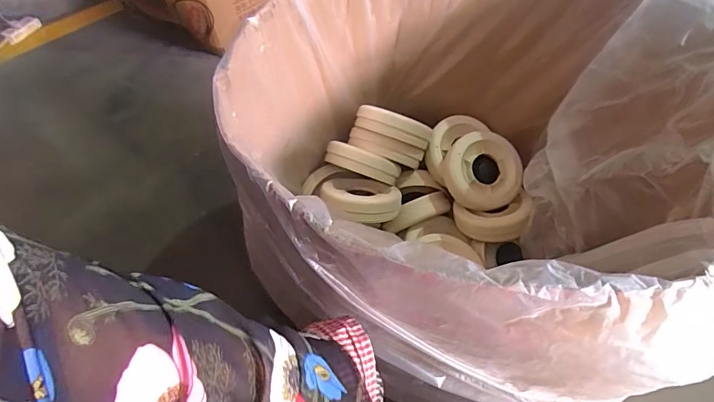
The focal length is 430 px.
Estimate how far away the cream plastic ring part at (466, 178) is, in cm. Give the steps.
Edge pixels: (442, 170), (523, 170)
Physical span ≈ 16.3 cm
Span in pixels = 523 - 442 = 81 px
Distance = focal length * physical span / span in pixels = 430 * 16.3 / 81 = 86.5 cm
